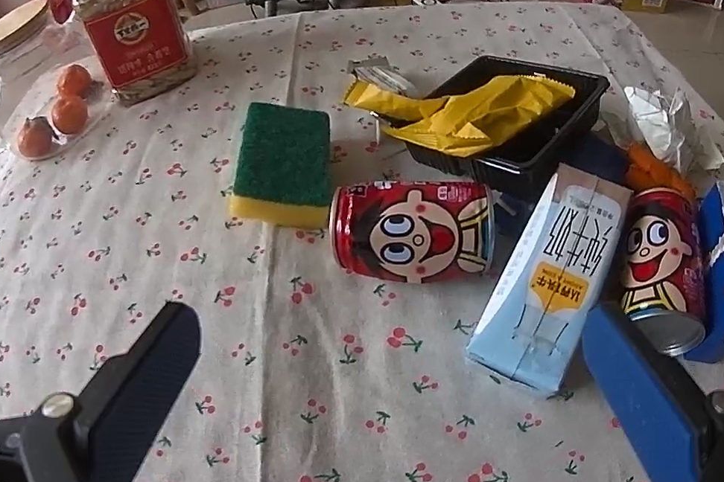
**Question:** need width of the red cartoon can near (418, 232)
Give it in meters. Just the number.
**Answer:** 0.054

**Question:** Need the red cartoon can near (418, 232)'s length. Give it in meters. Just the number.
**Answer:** 0.086

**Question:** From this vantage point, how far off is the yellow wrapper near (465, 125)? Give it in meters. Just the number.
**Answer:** 0.258

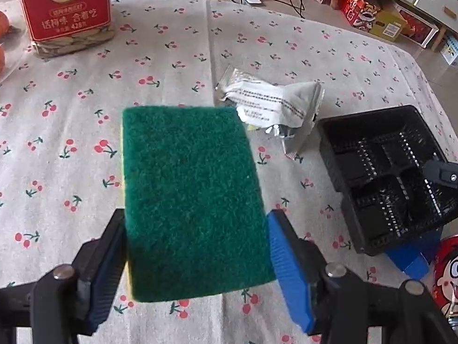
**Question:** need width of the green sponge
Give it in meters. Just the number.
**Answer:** 0.056

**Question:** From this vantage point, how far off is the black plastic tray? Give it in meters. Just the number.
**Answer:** 0.226

